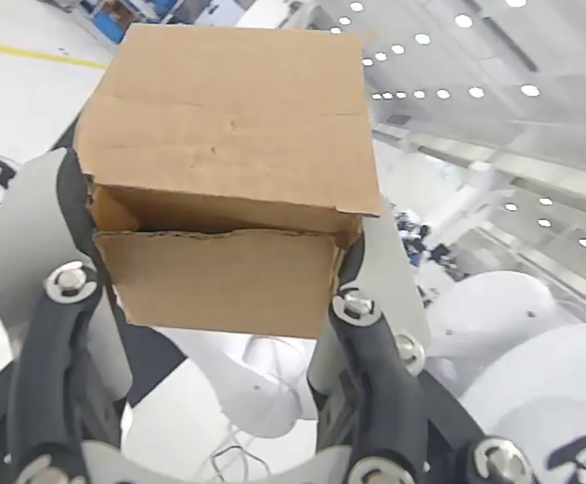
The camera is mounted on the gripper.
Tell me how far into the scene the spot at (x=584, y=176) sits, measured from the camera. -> Roughly 7.551 metres from the viewpoint.
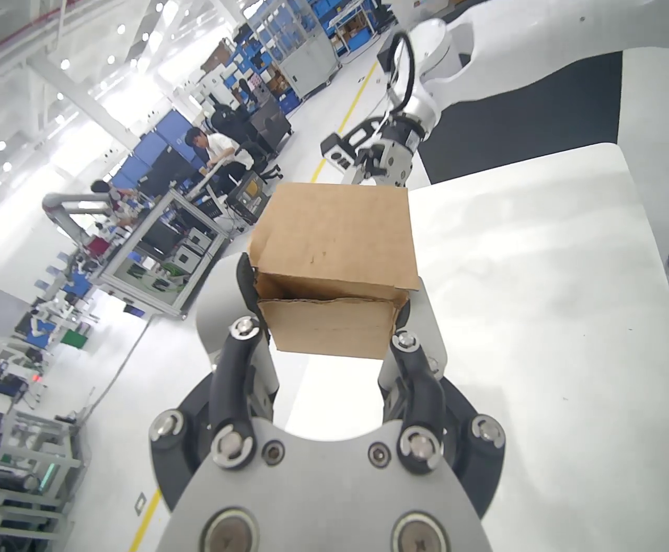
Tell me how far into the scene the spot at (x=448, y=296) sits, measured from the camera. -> Roughly 0.484 metres from the viewpoint.
